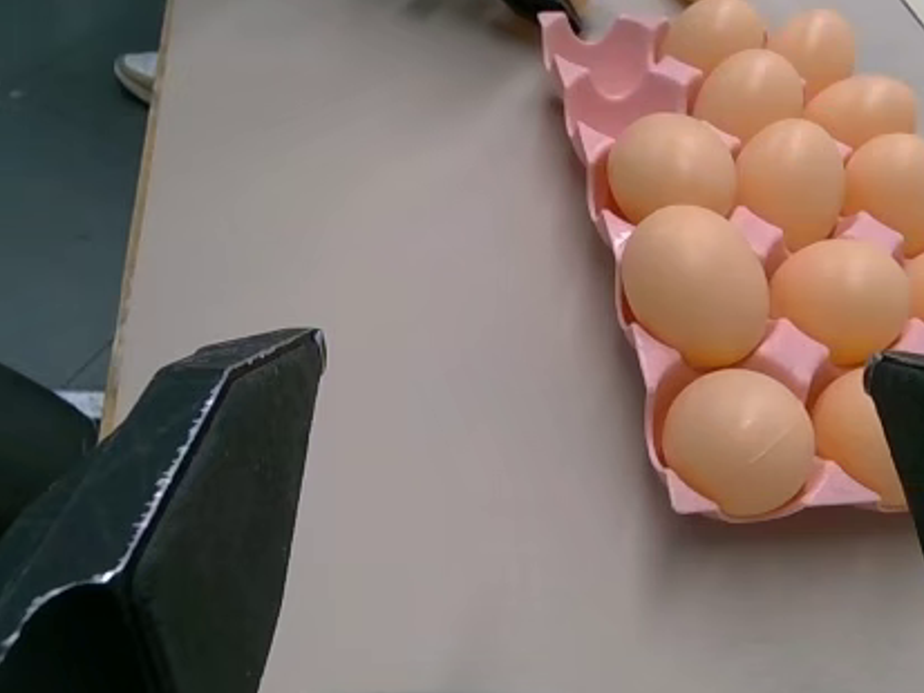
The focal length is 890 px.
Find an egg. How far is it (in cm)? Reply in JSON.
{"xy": [692, 273], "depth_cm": 24.6}
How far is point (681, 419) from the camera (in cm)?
23.4
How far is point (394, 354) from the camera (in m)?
0.271
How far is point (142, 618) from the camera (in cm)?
5.7
